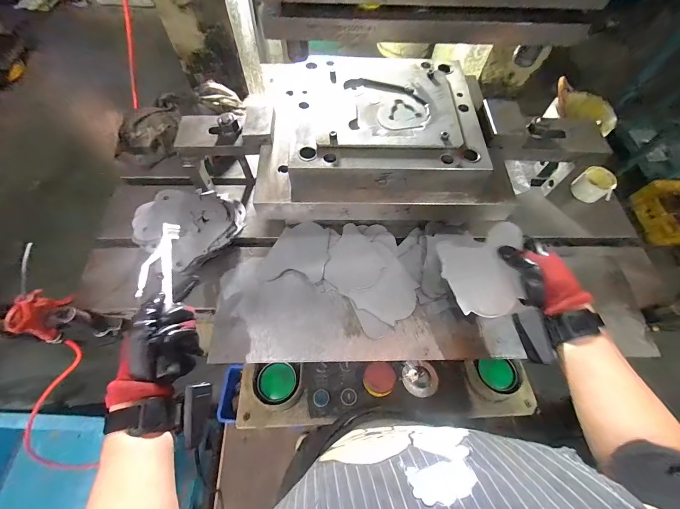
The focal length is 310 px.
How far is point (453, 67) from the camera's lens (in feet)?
1.962

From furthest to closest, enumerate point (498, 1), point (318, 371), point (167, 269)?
point (318, 371), point (167, 269), point (498, 1)

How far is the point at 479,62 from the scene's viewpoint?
2.690ft

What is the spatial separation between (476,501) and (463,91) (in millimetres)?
597

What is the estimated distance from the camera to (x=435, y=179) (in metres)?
0.503

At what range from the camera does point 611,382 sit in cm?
35.5

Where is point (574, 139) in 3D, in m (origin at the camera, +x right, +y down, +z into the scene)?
(0.508, -0.251, 0.665)

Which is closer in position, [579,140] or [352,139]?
[352,139]

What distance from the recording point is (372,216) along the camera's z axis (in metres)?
0.531

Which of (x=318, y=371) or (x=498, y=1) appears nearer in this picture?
(x=498, y=1)

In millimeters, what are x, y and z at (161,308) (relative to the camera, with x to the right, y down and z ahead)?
(-238, 72, 409)

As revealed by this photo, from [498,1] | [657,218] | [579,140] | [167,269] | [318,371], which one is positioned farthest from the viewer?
[657,218]

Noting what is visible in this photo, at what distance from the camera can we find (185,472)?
1.089 m

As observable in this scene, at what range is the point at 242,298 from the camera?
0.576m

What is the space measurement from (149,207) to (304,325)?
1.174 feet

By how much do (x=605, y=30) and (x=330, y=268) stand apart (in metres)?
2.207

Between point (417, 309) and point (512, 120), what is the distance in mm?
387

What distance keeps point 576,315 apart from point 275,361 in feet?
1.483

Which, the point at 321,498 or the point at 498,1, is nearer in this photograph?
the point at 321,498

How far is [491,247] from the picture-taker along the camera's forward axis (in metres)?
0.491

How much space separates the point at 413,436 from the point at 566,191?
72.2 cm

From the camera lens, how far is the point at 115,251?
59.5cm

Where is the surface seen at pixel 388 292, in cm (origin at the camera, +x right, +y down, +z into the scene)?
(8.9, 7.0, 56.5)
